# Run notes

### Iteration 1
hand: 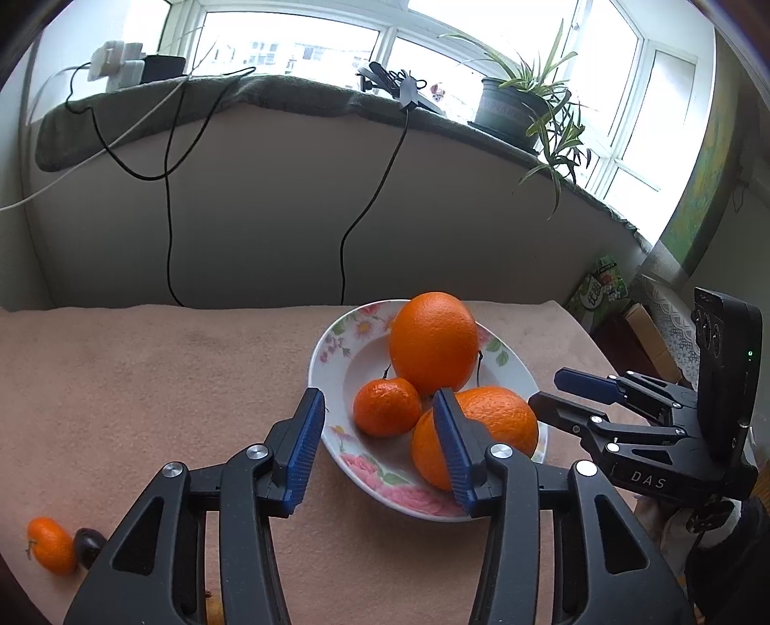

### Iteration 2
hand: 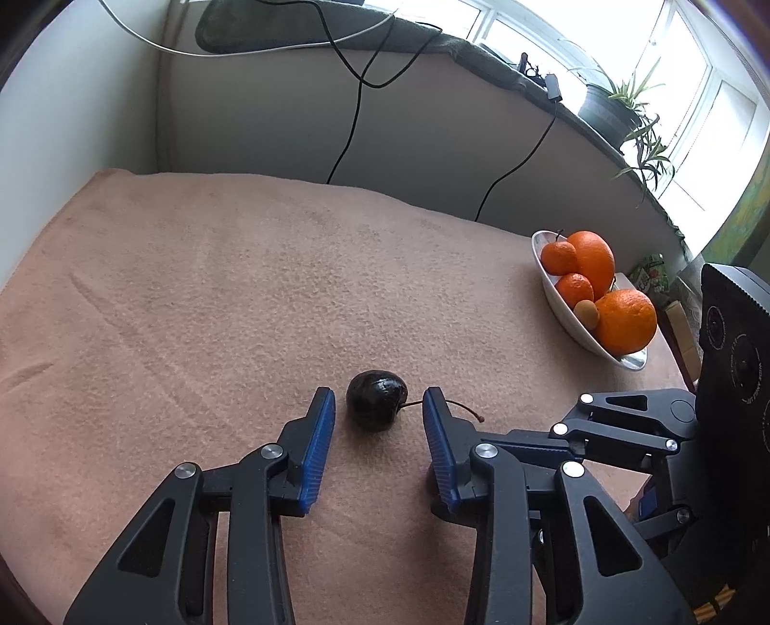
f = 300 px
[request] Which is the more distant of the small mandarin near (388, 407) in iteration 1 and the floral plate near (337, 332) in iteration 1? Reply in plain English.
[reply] the floral plate
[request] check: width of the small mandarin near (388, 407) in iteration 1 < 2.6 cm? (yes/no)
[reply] no
